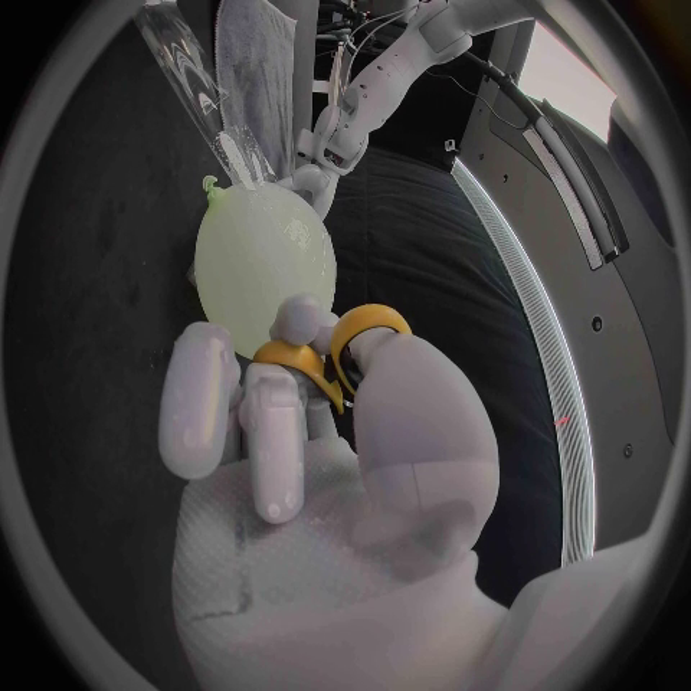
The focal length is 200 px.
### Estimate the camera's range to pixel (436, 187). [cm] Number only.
172.8

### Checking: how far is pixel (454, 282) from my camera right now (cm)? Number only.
110.2

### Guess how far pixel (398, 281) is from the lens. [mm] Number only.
1010

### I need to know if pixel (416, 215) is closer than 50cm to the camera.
no

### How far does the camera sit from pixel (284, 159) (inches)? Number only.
13.7

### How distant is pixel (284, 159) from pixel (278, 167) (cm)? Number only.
3.1

